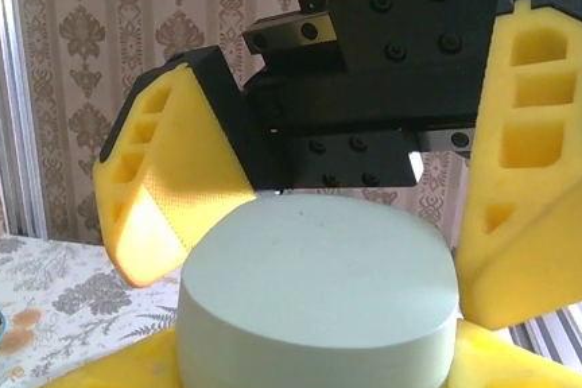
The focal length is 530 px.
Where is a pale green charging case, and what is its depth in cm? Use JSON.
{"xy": [318, 344], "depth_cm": 5.9}
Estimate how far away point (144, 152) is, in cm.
14.7
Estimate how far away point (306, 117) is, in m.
0.181
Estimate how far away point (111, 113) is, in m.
0.747
